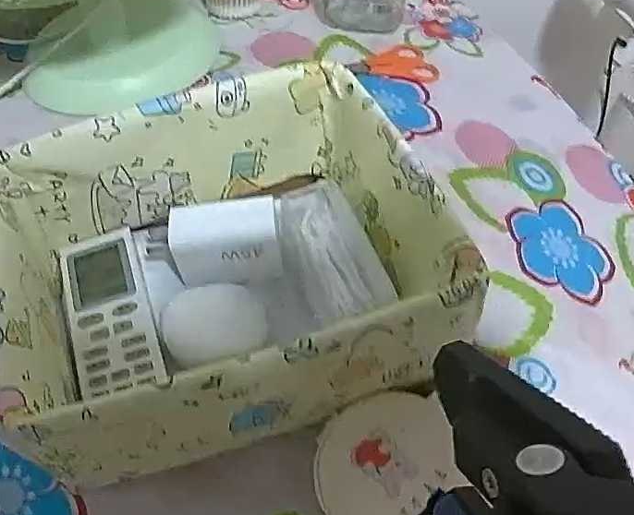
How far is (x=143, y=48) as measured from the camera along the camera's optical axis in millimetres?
432

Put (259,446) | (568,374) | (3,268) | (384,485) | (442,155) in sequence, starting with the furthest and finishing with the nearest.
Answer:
1. (442,155)
2. (568,374)
3. (259,446)
4. (384,485)
5. (3,268)

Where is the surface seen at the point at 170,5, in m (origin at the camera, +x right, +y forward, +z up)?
(-0.124, 0.476, 0.237)

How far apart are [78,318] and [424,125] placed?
29.2cm

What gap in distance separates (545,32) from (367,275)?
746 millimetres

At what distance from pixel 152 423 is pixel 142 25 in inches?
14.83

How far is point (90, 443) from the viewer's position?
7.75 inches

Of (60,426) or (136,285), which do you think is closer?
(60,426)

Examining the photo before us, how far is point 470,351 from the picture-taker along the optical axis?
0.108 m

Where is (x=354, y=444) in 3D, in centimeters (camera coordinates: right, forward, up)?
(2.0, 26.2, -8.9)

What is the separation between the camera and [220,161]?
31.3cm

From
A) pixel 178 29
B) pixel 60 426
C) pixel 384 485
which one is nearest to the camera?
pixel 60 426

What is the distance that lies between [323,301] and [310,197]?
5.7 centimetres

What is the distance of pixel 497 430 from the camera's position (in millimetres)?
88

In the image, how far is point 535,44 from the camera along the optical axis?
830 mm

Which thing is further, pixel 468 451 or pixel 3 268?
pixel 3 268

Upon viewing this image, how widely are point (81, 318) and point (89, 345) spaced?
0.017m

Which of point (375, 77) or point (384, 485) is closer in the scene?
point (384, 485)

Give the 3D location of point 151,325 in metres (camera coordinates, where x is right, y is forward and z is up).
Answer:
(-0.083, 0.276, -0.034)

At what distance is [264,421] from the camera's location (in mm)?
241

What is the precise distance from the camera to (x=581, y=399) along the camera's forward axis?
308 millimetres

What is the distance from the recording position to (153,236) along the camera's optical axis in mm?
331

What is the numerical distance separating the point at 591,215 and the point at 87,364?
1.184 feet
